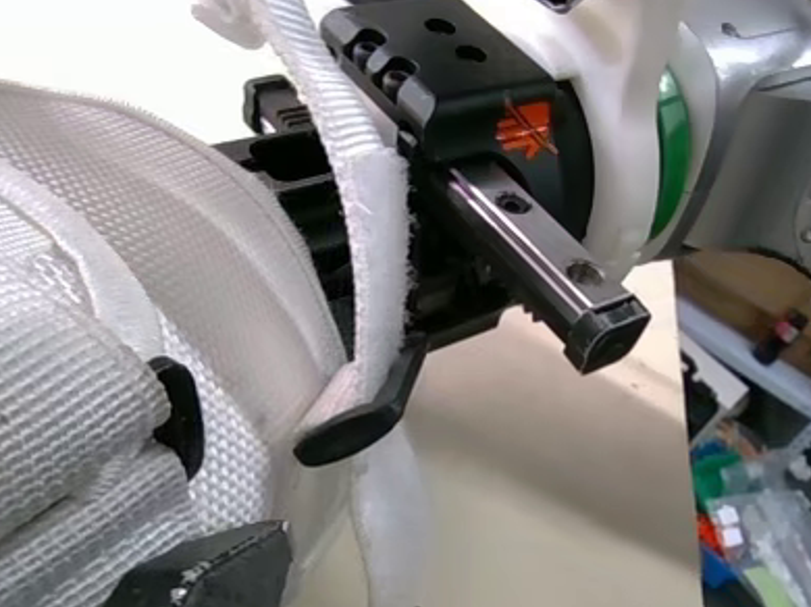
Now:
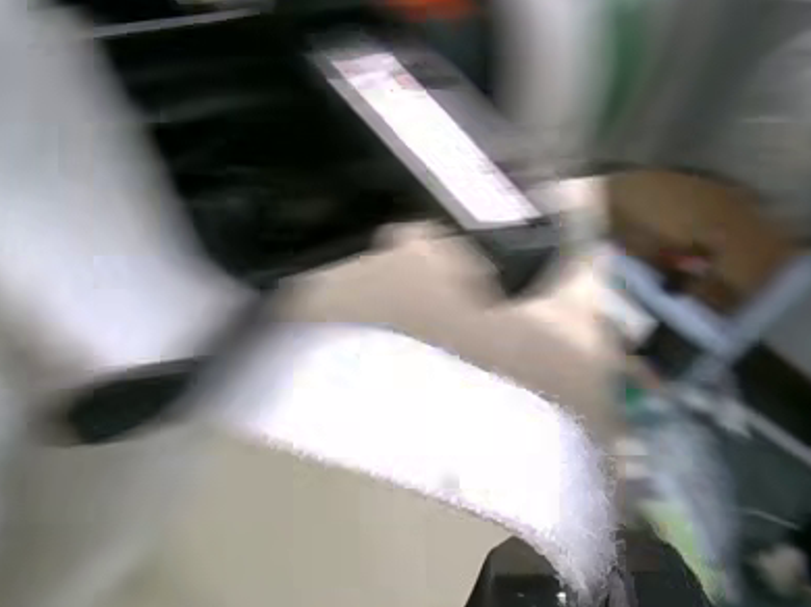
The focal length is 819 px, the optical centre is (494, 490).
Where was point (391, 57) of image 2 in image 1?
[478, 184]
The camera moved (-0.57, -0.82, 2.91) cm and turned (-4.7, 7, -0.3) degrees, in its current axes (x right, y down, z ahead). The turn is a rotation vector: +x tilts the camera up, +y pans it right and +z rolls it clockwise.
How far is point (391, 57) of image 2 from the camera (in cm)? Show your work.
Same point in image 1: (478, 184)
Lens distortion: small
With the camera's turn undone = (478, 184) rotated by (4.7, -7, 0.3) degrees = (377, 101)
Disparity in y = 101 - 57 = 44 px
Pixels from centre = 101 - 490 = -389 px
Depth = (focal length * move down - pixels from centre * move ahead) / disparity = (819 * (-0.82) - (-389) * 2.91) / 44 = (-671.58 - (-1131.99)) / 44 = 460.41 / 44 = 10.5 cm
